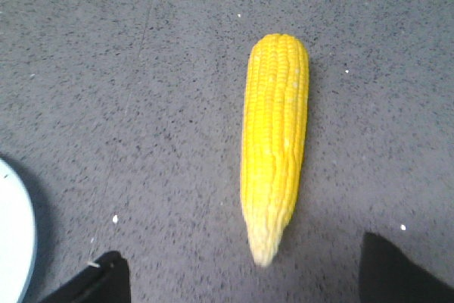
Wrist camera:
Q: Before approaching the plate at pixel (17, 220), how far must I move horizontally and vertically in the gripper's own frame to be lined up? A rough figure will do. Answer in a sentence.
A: In the tool frame, pointing the fingers straight at the plate at pixel (17, 220) calls for a shift of 0.17 metres left and 0.06 metres down.
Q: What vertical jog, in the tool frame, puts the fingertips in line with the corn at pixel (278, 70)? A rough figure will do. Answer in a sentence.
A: The end-effector-frame vertical offset from the gripper line to the corn at pixel (278, 70) comes out to 0.04 metres up.
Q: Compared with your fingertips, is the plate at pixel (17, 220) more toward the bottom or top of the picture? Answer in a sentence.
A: The plate at pixel (17, 220) is closer to the top edge than the fingertips.
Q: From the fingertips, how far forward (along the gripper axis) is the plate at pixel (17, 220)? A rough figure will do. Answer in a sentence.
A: The approach-axis offset between the TCP and the plate at pixel (17, 220) is 0.15 metres.
